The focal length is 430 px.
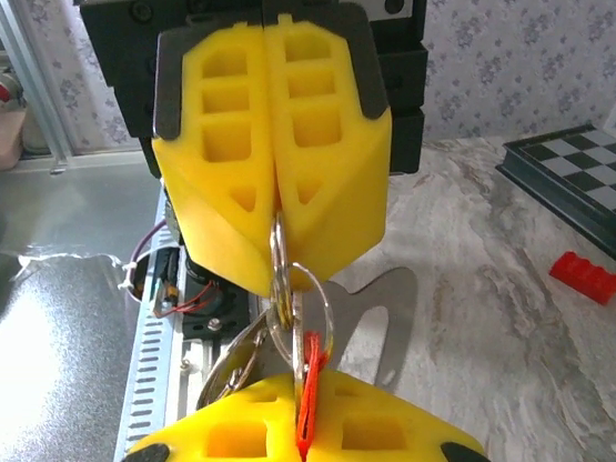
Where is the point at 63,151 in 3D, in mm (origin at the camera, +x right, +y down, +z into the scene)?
(-401, -130, 698)

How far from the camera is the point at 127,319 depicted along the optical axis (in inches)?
18.25

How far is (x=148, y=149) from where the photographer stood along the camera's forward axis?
0.152m

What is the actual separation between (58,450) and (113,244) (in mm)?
255

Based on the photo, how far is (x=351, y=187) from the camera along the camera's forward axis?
0.085 metres

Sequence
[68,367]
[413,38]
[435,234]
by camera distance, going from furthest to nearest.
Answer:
[435,234], [68,367], [413,38]

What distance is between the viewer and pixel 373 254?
1.768ft

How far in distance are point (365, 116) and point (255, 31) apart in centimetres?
3.8

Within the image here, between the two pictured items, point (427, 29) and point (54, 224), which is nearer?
point (54, 224)

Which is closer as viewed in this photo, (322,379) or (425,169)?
(322,379)

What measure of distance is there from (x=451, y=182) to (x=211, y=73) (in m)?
0.606

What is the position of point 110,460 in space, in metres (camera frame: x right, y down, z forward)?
(-0.165, 0.192, 0.355)

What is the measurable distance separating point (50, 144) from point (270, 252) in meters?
0.751

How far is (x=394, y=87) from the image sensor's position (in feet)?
0.475

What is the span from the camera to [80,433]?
37.1cm

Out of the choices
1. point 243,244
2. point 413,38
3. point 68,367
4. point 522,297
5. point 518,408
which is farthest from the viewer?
point 522,297

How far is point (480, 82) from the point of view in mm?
757

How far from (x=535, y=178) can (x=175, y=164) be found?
2.103 ft

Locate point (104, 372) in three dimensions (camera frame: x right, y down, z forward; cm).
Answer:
(-19.8, 13.8, 41.6)

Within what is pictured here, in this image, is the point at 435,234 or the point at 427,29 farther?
the point at 427,29

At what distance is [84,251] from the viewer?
0.539m

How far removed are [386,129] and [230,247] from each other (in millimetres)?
40

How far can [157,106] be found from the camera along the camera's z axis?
94 millimetres
